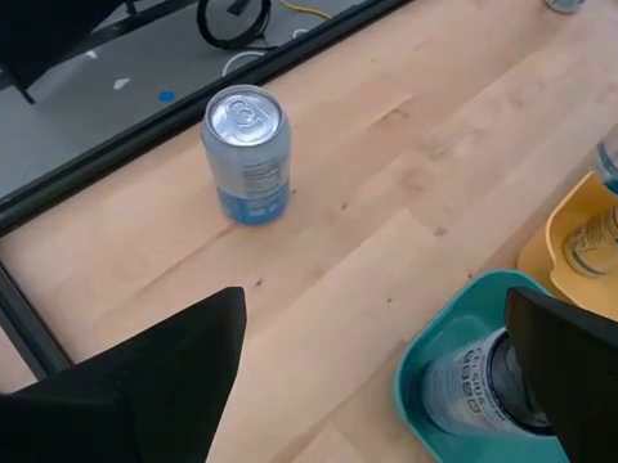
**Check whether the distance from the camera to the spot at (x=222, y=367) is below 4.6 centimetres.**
no

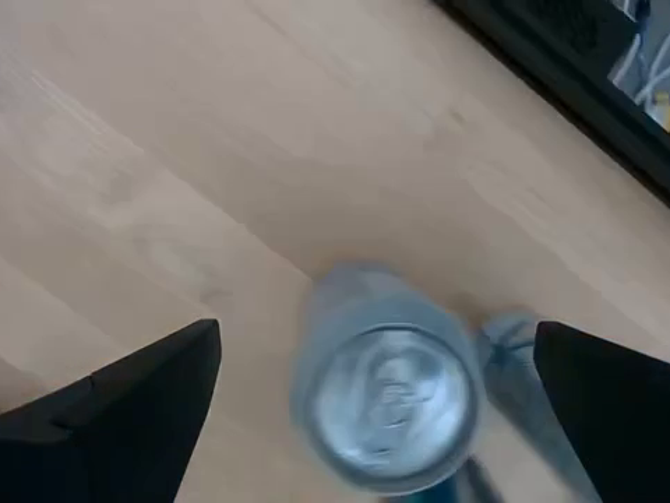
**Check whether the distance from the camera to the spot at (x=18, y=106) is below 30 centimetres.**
yes

